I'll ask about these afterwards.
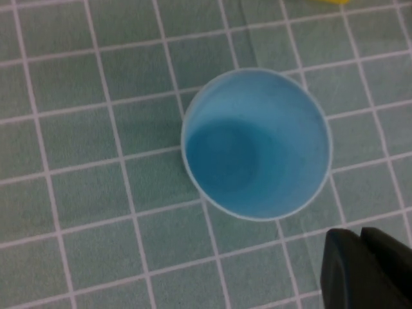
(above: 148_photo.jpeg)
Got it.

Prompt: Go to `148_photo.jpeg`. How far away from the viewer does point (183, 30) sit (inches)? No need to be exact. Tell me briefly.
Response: About 12 inches from the camera.

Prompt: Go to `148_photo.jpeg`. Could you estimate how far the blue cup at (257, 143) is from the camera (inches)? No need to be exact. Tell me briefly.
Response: That's 12 inches.

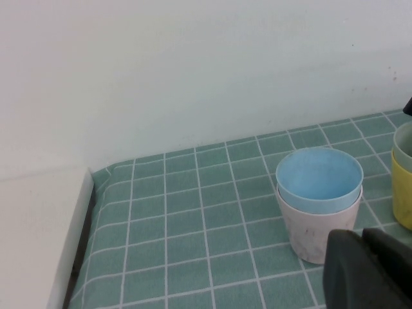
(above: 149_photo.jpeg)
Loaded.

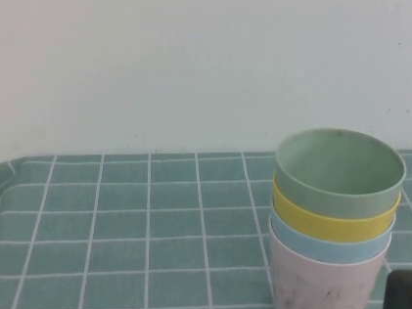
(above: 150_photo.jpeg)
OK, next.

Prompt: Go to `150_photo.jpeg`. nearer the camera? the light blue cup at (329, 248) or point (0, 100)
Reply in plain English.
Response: The light blue cup at (329, 248), by the look of it.

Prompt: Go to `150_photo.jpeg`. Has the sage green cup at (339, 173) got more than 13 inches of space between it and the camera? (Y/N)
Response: Y

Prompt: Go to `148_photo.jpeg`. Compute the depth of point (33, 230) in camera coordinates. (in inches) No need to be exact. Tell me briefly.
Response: 11 inches from the camera.

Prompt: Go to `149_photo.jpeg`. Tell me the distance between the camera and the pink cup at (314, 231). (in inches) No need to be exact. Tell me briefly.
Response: It's 15 inches away.

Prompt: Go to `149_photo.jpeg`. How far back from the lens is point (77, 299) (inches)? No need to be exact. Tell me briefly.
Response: The depth is 18 inches.

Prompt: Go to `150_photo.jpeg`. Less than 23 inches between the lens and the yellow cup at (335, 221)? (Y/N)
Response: Y

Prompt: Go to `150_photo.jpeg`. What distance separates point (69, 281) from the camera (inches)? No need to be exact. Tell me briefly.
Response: Around 19 inches.

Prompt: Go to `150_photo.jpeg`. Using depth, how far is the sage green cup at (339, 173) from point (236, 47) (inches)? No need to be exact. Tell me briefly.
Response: Roughly 9 inches.

